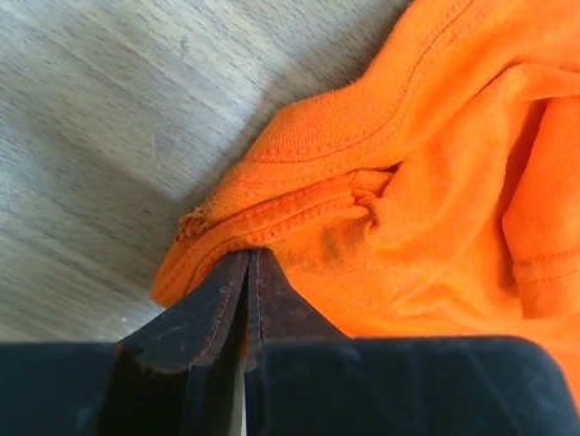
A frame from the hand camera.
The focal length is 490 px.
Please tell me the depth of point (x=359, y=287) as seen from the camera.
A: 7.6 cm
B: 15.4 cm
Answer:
B
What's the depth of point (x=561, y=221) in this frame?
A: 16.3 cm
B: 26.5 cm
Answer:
A
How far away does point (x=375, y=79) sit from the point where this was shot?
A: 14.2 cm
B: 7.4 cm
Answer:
A
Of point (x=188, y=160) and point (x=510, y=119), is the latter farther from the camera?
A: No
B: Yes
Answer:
B
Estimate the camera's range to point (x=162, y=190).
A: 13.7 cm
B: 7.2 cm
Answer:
A
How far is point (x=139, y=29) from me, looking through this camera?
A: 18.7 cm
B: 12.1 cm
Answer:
B
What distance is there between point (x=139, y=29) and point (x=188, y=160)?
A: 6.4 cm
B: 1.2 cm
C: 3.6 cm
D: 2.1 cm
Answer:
C
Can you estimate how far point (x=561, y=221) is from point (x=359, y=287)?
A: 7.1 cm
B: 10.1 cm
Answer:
A
